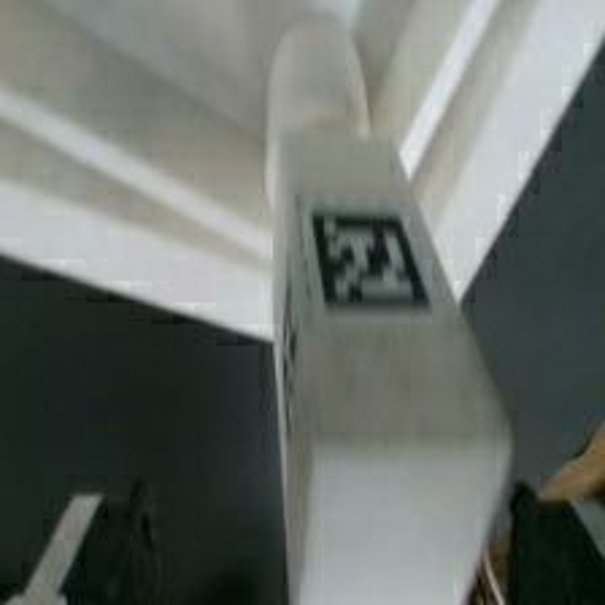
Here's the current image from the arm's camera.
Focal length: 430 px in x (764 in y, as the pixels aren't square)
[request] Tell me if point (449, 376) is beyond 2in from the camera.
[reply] yes
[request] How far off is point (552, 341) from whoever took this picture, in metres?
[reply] 0.215m
